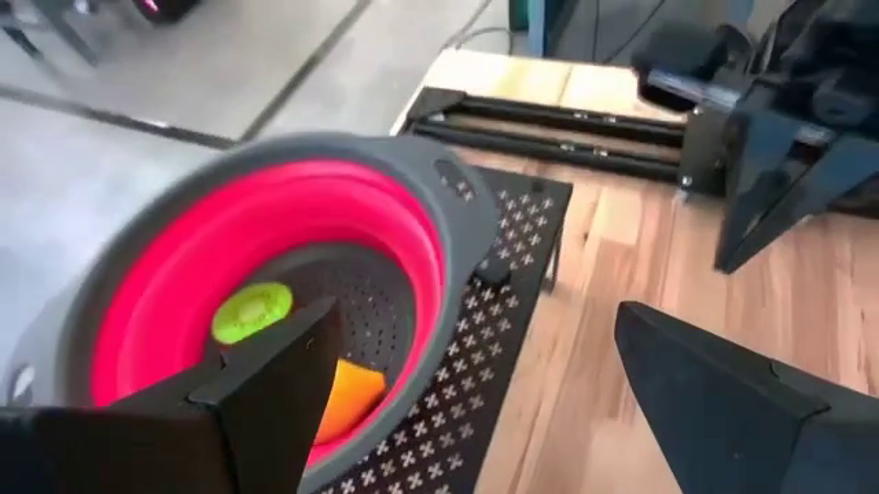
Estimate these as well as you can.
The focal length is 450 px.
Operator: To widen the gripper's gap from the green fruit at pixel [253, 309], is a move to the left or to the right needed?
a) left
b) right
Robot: b
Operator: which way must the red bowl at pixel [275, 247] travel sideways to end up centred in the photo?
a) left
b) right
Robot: b
